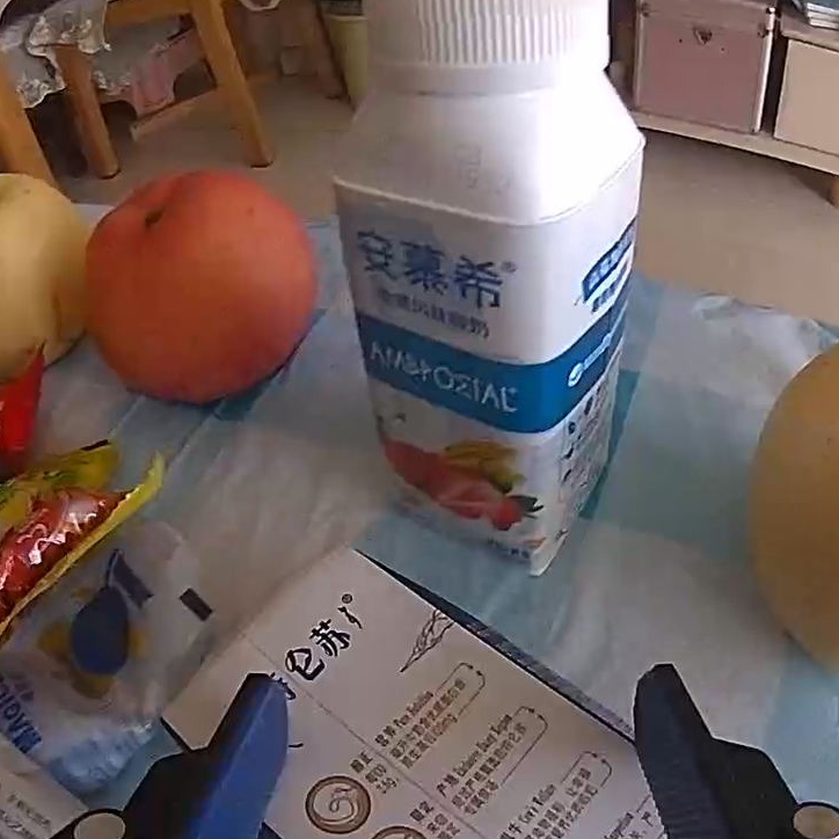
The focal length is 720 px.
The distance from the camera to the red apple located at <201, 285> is 181 millimetres.
